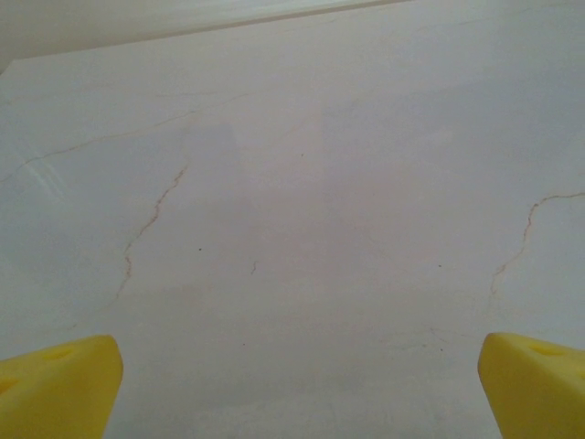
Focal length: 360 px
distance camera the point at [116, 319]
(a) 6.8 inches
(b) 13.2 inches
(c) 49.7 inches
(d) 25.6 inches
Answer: a
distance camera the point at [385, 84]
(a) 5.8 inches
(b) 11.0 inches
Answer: b
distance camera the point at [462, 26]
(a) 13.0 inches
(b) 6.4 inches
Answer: a
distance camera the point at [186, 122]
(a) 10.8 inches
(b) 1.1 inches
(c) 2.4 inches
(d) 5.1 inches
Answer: a
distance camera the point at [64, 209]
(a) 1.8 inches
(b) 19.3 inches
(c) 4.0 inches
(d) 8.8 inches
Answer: d
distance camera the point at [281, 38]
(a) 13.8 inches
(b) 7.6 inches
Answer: a
